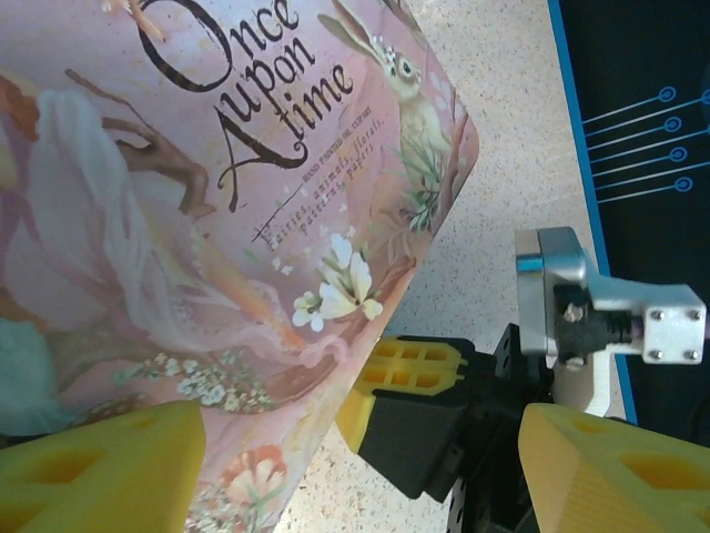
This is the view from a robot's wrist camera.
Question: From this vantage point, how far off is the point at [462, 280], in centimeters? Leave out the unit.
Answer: 34.0

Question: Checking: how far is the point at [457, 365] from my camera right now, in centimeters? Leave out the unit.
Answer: 19.1

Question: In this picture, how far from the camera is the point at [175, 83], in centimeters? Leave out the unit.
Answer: 10.9

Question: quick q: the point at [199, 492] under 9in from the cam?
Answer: Yes.

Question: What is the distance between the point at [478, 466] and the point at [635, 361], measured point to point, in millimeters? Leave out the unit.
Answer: 524

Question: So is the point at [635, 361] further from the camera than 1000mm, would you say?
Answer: No.

